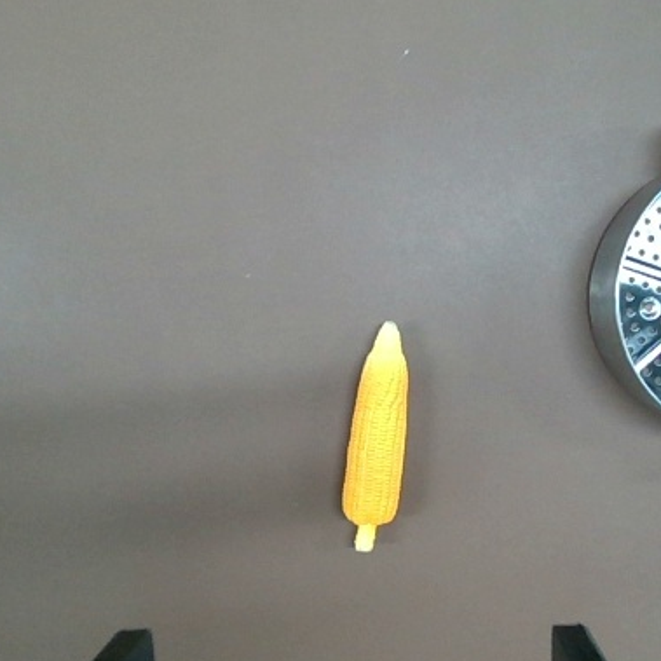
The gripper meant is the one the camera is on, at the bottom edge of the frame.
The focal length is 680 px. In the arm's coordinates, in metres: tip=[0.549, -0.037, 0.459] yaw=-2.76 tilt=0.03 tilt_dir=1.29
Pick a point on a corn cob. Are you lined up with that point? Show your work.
Corn cob: at (375, 435)
Going straight down, the gripper lands at: (392, 391)
Gap right in the image ≈ -0.015 m
Gap up in the image ≈ -0.037 m
Image right, in the arm's axes = (cos(yaw), sin(yaw)) = (cos(-2.76), sin(-2.76)) = (-0.928, -0.372)
Image up, in the arm's axes = (-sin(yaw), cos(yaw)) = (0.372, -0.928)
Move = gap right × image right + gap up × image up = -0.015 × (-0.928, -0.372) + (-0.037) × (0.372, -0.928) = (0.000, 0.040) m
New position = tip + move = (0.549, -0.037) + (0.000, 0.040) = (0.549, 0.003) m
Distance to move = √(0.000² + 0.040²) = 0.040 m
Lined up (within 0.02 m)? 0.040 ≥ 0.02, so no
